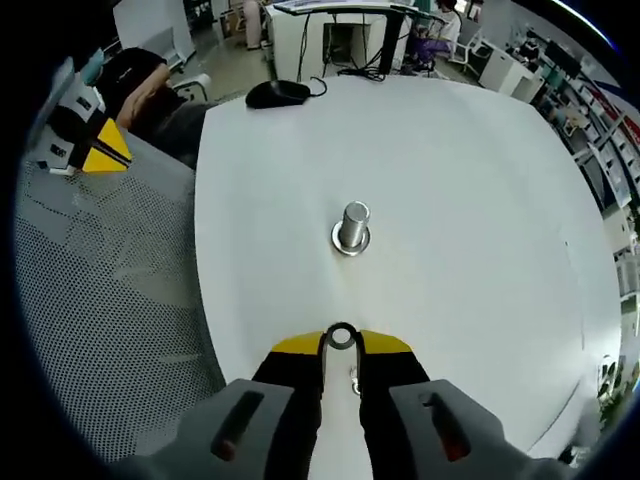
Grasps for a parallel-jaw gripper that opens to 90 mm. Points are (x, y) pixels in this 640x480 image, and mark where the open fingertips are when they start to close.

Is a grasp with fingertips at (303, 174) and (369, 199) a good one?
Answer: No

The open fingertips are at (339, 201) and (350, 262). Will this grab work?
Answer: Yes

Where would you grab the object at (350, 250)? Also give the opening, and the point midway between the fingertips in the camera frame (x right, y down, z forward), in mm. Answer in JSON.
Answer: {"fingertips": [[328, 222], [376, 236]], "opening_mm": 40, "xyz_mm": [17, -9, 172]}

